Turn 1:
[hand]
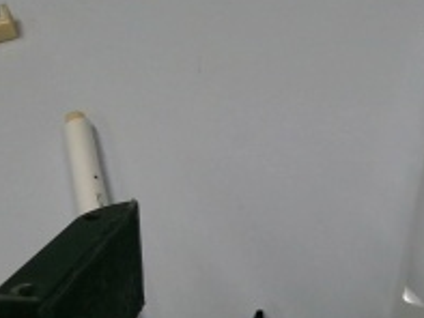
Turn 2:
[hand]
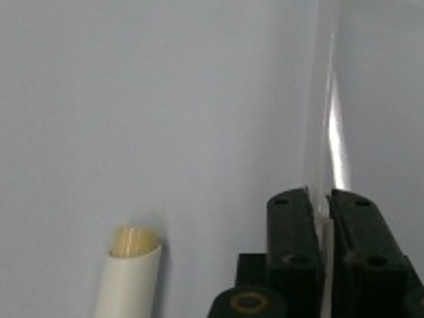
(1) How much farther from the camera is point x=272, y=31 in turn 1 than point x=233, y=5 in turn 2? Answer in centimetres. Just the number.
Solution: 15.1
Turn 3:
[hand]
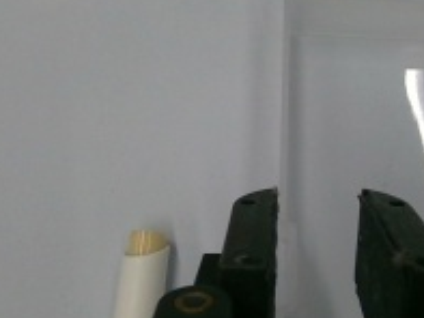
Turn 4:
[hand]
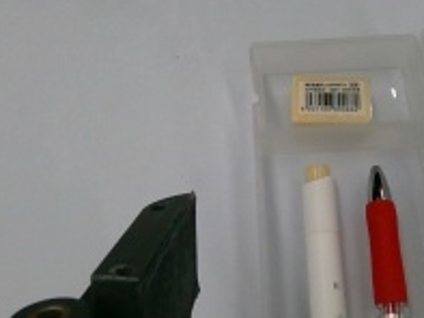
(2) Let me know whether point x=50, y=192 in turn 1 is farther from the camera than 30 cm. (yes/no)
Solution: no
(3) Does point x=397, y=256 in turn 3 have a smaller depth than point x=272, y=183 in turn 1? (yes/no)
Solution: yes
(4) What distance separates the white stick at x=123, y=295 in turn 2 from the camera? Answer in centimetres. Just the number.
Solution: 10.9
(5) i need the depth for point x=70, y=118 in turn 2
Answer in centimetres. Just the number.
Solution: 13.5
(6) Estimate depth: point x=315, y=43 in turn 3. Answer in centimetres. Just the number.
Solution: 16.4
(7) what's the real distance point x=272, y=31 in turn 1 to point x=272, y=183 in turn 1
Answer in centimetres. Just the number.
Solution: 12.2
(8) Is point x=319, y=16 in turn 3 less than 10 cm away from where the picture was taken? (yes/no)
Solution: no
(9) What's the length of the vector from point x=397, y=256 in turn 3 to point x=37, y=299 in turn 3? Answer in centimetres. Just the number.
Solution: 10.8
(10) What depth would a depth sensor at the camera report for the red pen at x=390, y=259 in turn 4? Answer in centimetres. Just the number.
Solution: 15.9
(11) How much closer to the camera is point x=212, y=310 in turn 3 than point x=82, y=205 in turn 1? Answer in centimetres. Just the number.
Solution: 13.7
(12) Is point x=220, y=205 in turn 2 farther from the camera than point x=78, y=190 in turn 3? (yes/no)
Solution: no
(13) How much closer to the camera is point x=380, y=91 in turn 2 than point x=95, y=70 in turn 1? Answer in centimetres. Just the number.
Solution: 15.4
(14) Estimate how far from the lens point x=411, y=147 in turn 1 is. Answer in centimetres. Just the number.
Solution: 21.9
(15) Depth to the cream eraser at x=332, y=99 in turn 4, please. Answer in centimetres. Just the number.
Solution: 18.8
